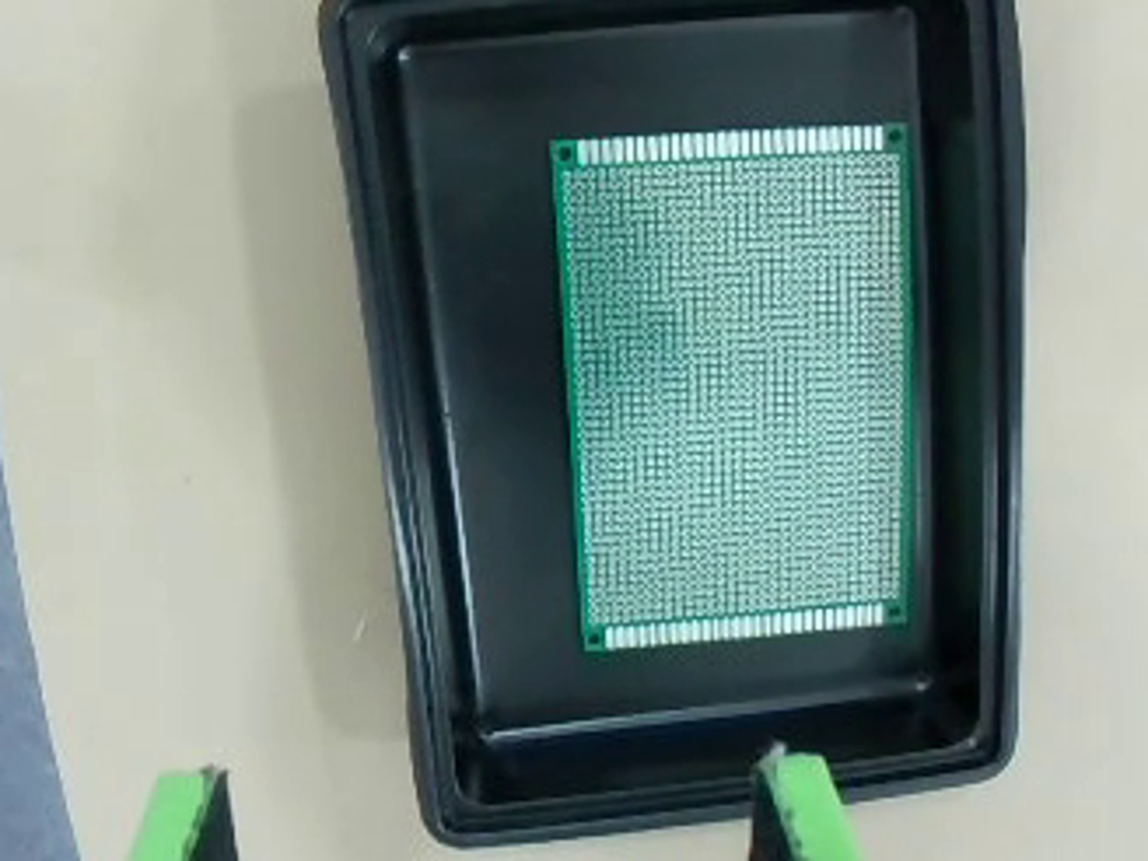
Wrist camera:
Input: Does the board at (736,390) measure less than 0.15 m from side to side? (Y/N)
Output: Y
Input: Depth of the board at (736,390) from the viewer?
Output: Somewhere near 28.1 cm.
